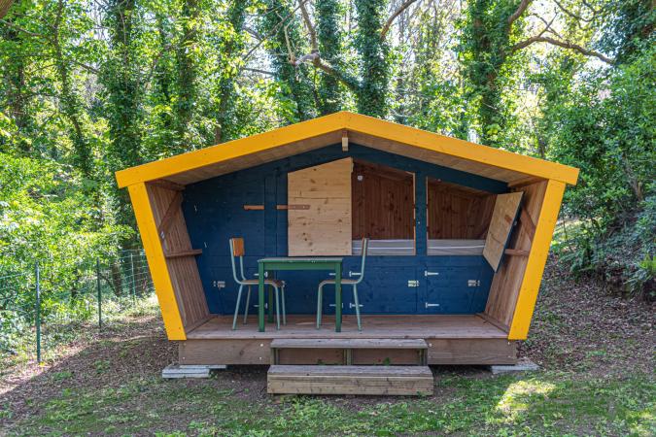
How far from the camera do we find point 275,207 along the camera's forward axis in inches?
239

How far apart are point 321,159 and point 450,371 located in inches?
103

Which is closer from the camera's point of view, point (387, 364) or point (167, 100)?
point (387, 364)

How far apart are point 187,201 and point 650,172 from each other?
567cm

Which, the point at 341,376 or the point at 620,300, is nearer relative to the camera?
the point at 341,376

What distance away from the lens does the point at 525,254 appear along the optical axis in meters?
4.94

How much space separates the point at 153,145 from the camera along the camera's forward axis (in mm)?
10188

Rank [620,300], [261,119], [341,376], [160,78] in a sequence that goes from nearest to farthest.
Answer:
[341,376]
[620,300]
[160,78]
[261,119]

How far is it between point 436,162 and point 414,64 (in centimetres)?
995

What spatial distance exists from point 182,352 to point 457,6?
12846 millimetres

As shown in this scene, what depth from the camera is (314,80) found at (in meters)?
14.3

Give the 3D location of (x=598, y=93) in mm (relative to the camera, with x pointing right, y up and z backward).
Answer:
(4096, 1893, -8148)

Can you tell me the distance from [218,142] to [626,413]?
9.88 metres

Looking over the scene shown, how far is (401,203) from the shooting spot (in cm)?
909

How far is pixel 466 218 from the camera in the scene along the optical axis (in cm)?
792

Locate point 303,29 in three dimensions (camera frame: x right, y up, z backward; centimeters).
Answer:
(-66, 515, -1465)

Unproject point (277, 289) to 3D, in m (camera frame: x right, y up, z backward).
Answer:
(-0.50, -0.71, -5.37)

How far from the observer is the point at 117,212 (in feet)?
37.3

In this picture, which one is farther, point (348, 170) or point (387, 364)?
point (348, 170)

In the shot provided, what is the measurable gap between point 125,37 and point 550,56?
9.60 metres

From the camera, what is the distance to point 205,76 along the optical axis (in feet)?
35.9

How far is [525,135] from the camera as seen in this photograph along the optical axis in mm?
11906

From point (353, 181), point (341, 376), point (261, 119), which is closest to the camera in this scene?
point (341, 376)
